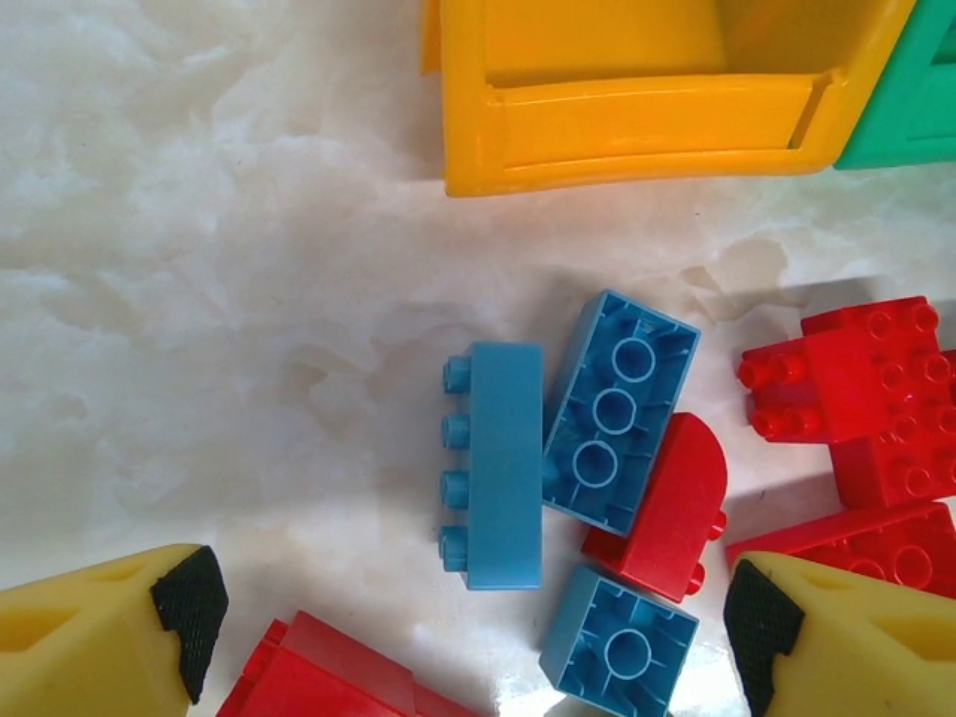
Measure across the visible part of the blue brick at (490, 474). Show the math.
Actual size ≈ 6.2 cm
Opposite edges: (490, 589), (492, 342)
Size in pixels = √((492 − 490)² + (589 − 342)²) = 247 px
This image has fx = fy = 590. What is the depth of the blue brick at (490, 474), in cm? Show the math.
Depth = focal length × actual size ÷ size in pixels = 590 × 6.2 ÷ 247 = 14.8 cm
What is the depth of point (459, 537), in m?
0.15
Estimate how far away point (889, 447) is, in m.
0.18
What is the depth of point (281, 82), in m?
0.19
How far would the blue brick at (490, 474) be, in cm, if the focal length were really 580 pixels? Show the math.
Depth = focal length × actual size ÷ size in pixels = 580 × 6.2 ÷ 247 = 14.6 cm
